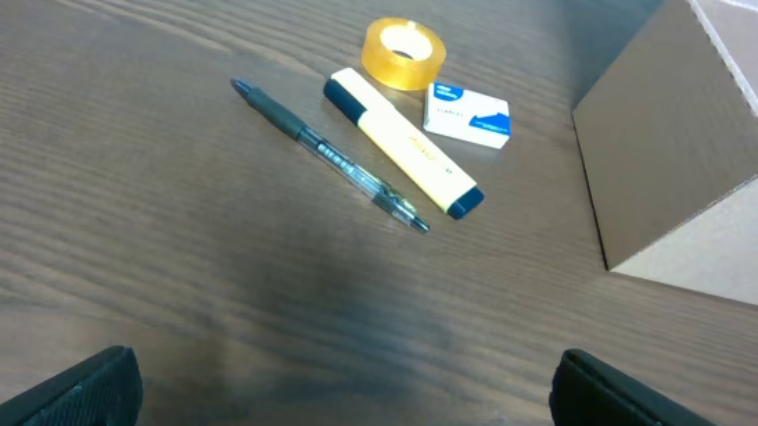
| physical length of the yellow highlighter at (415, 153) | 11.5 cm |
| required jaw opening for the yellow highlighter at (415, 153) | 2.3 cm |
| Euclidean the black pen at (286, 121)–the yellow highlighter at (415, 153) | 7.5 cm |
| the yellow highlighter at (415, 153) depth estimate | 25.5 cm |
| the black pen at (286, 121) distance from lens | 25.5 cm |
